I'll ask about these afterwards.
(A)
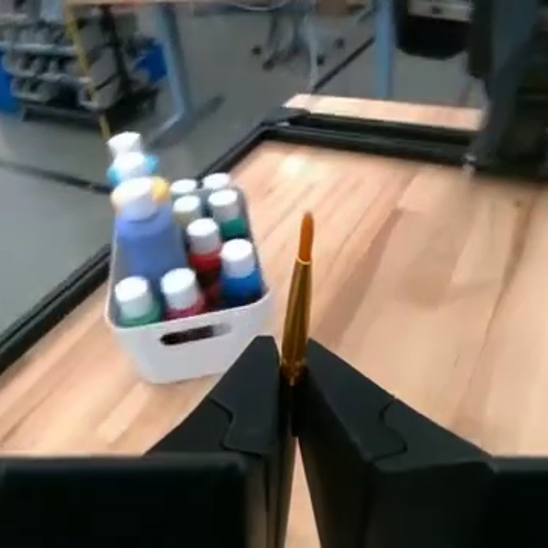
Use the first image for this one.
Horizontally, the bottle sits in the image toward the left.
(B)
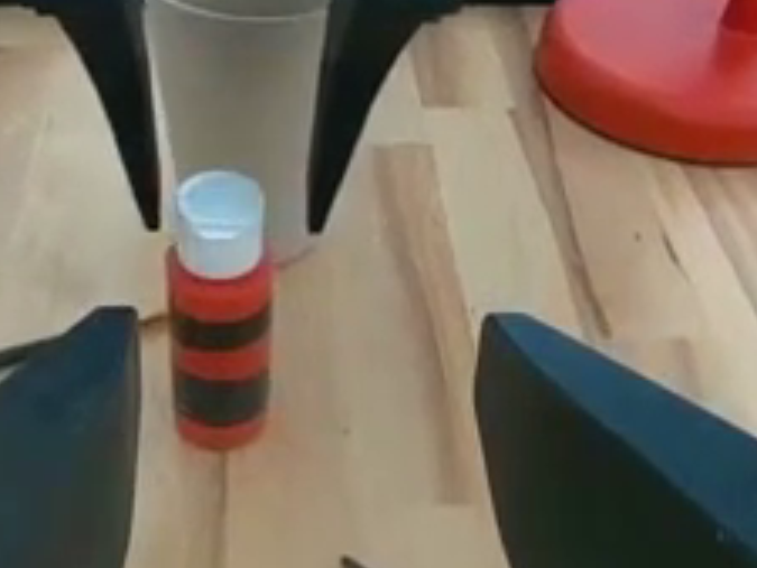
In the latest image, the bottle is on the left.
